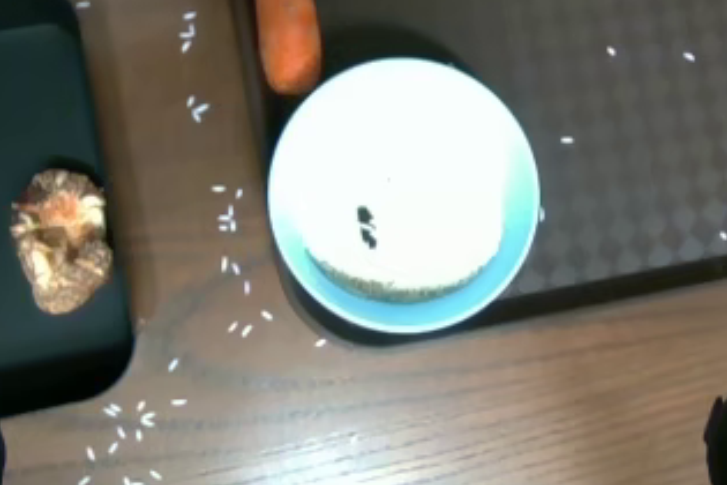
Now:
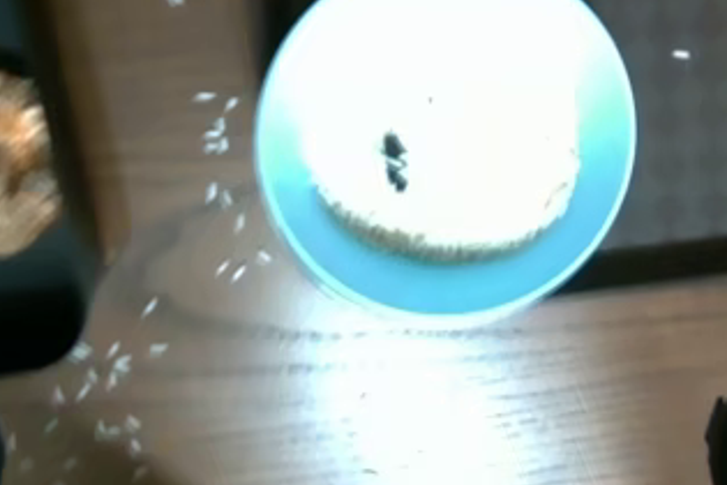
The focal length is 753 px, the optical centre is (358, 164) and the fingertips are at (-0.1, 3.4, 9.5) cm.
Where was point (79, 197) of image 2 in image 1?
[121, 269]
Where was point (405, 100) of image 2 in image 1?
[371, 178]
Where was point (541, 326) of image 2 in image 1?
[490, 362]
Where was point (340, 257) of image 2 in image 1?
[331, 295]
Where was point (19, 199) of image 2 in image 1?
[77, 265]
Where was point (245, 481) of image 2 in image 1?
out of view
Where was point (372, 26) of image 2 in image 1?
[346, 119]
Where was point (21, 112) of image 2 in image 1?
[80, 200]
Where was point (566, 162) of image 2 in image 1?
[494, 214]
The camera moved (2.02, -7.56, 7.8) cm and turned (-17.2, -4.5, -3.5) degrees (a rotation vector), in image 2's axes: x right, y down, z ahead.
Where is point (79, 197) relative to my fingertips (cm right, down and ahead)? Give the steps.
Match in image 1: (121, 269)
Lens distortion: small
Without the rotation = (121, 269) rotated by (17.2, 4.5, 3.5) degrees = (185, 29)
Shift in y = 29 - 197 = -168 px
Pixels from centre = 29 - 164 = -135 px
Depth = (focal length * move down - pixels from centre * move ahead) / shift = (753 * (-7.56) - (-135) * 7.8) / (-168) = (-5692.68 - (-1053)) / (-168) = -4639.68 / (-168) = 27.6 cm
Right of the camera = (x - centre x) * depth / focal length = (79 - 358) * 27.6 / 753 = -10.2 cm
Down from the camera = (y - centre y) * depth / focal length = (197 - 164) * 27.6 / 753 = 1.2 cm
Offset = (right, down, depth) - fingertips = (-10.2, 1.2, 27.6) - (-0.1, 3.4, 9.5) = (-10.1, -2.2, 18.1) cm
Would the fingertips close on that exact spot? no
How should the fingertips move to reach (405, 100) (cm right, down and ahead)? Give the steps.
Match in image 1: (371, 178)
Lens distortion: small
Without the rotation = (371, 178) rotated by (17.2, 4.5, 3.5) degrees = (439, -52)
Shift in y = -52 - 100 = -152 px
Pixels from centre = -52 - 164 = -216 px
Depth = (focal length * move down - pixels from centre * move ahead) / shift = (753 * (-7.56) - (-216) * 7.8) / (-152) = (-5692.68 - (-1684.8)) / (-152) = -4007.88 / (-152) = 26.4 cm
Right of the camera = (x - centre x) * depth / focal length = (405 - 358) * 26.4 / 753 = 1.6 cm
Down from the camera = (y - centre y) * depth / focal length = (100 - 164) * 26.4 / 753 = -2.2 cm
Offset = (right, down, depth) - fingertips = (1.6, -2.2, 26.4) - (-0.1, 3.4, 9.5) = (1.7, -5.6, 16.9) cm
Would the fingertips close on that exact spot? no
